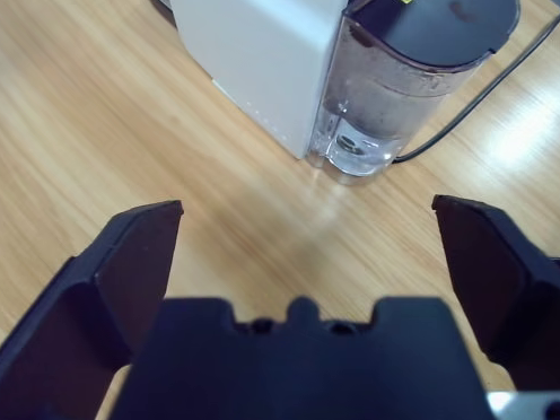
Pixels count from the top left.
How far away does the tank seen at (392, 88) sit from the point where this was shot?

7.4in

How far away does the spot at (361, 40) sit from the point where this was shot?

7.0in

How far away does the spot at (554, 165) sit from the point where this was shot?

13.7in

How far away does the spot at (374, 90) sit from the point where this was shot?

7.8in

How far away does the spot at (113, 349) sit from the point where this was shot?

3.3in

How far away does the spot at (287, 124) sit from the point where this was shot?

11.7in

